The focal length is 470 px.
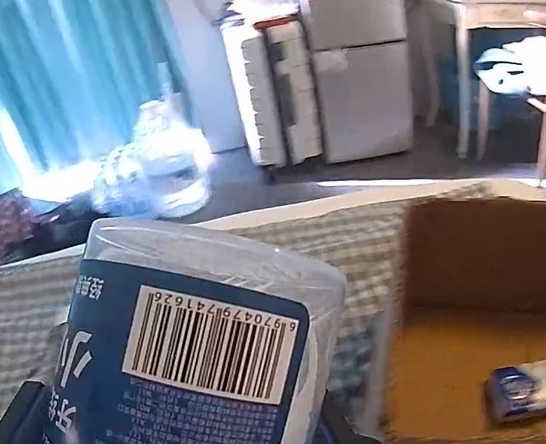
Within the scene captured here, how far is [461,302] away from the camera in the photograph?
0.470m

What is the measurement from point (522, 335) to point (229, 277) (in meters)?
0.464

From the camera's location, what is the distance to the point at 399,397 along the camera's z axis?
16.29 inches

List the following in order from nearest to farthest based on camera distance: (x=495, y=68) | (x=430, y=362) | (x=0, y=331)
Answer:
(x=430, y=362)
(x=0, y=331)
(x=495, y=68)

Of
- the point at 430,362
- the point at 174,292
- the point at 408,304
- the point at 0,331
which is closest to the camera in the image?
the point at 174,292

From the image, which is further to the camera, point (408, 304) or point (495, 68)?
point (495, 68)

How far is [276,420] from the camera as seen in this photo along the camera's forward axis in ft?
0.273

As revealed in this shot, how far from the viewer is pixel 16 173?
2056 millimetres

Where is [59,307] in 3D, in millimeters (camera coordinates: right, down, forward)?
(-283, 112, 567)

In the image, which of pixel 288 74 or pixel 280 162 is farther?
pixel 280 162

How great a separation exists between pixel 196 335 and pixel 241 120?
214.0 centimetres

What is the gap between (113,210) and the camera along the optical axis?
69.67 inches

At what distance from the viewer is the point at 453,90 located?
1975mm

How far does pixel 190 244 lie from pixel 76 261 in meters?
0.585

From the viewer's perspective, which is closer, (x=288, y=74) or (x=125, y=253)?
(x=125, y=253)

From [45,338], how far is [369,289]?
0.405 metres

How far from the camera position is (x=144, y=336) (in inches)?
3.12

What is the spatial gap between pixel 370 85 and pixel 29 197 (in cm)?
155.6

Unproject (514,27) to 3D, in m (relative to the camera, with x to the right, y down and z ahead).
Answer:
(1.024, -0.801, 1.611)

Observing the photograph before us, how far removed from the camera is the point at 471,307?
47.1 centimetres

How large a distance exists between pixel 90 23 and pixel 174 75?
18.14 inches

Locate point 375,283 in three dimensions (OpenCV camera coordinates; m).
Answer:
(0.122, 0.069, 0.536)

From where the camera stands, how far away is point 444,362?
0.434m
